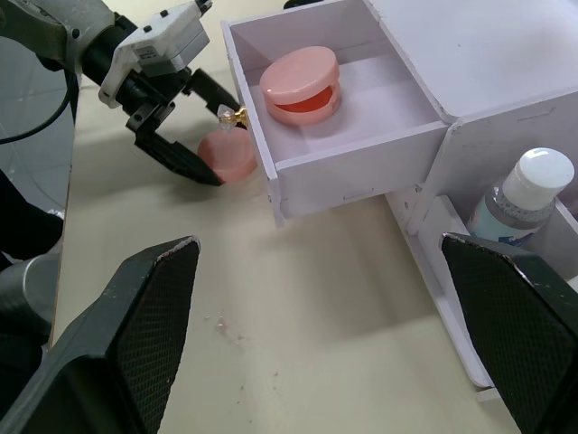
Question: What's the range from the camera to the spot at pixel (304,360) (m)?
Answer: Approximately 0.233 m.

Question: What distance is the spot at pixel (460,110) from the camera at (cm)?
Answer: It's 17.7 cm away.

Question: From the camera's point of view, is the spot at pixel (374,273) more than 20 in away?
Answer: No.

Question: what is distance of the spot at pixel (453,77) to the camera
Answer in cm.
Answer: Somewhere near 19.1 cm.

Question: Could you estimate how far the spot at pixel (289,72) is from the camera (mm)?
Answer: Estimated at 232 mm.

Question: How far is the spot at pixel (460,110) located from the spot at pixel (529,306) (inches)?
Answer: roughly 5.4 in

